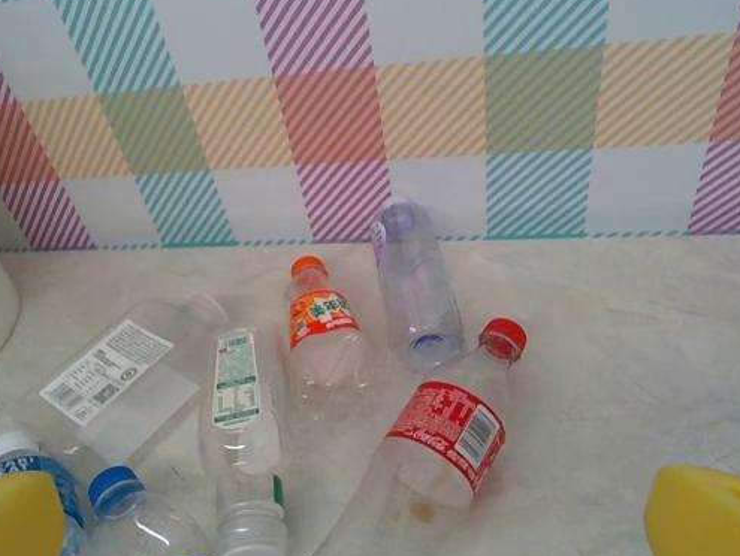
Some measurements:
Of the two, the surface at [338, 476] and the surface at [703, 138], the one nearest the camera is the surface at [338, 476].
The distance from the camera to the white label at [118, 389] is 40.3 cm.
The distance between the lens and the surface at [298, 316] is 43.0 cm.
